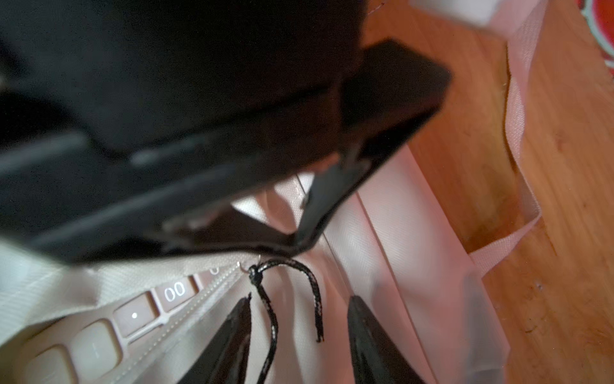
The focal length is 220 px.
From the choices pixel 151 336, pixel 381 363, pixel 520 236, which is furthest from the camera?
pixel 520 236

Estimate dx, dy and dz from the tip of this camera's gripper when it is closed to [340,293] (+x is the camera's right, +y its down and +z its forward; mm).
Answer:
(25, 9, 32)

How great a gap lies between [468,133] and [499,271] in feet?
0.357

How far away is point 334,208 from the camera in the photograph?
0.225 feet

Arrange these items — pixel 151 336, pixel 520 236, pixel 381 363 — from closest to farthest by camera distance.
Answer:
1. pixel 381 363
2. pixel 151 336
3. pixel 520 236

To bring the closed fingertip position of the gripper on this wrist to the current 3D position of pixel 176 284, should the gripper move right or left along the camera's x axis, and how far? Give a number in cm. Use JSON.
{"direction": "left", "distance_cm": 6.5}

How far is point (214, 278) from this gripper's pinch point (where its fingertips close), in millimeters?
50

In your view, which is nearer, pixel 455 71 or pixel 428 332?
pixel 428 332

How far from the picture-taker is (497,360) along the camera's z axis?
0.130 metres

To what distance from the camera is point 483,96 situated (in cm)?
18.5

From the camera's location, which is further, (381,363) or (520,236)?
(520,236)

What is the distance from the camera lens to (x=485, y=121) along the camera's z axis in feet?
0.603

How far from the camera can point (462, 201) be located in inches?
6.90

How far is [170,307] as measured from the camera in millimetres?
114

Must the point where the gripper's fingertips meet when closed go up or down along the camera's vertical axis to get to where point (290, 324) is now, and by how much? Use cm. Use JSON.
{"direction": "down", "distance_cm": 2.2}

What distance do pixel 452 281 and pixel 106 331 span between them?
0.646ft

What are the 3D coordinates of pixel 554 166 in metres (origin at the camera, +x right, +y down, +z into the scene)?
(0.226, -0.015, 0.190)

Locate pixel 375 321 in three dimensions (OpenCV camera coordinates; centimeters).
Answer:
(2.7, 4.5, 7.6)

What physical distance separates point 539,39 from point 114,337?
384mm

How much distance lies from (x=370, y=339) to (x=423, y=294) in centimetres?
8.2

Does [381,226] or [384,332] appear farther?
[381,226]

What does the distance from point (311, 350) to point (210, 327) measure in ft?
0.183

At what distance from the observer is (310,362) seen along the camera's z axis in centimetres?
11.8

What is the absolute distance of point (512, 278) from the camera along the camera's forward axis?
176mm

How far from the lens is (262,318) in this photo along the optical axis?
118 mm

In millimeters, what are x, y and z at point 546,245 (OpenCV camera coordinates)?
(211, 48, 183)

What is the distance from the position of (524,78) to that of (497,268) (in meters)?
0.158
